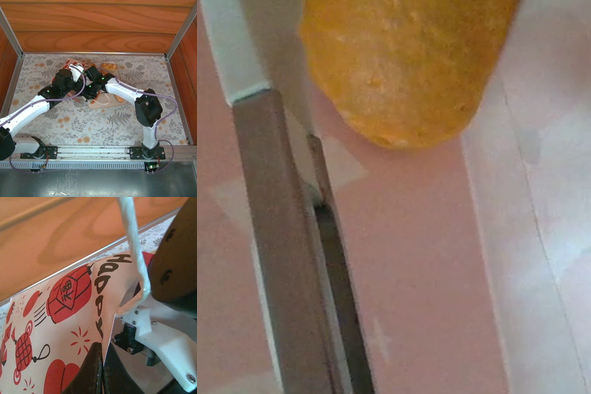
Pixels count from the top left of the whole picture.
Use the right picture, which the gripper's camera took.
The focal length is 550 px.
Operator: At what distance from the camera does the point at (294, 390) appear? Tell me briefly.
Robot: Depth: 7.5cm.
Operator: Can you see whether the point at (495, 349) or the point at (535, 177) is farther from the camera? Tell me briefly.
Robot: It would be the point at (495, 349).
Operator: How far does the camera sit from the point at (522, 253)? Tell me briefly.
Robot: I'd say 22.2cm.
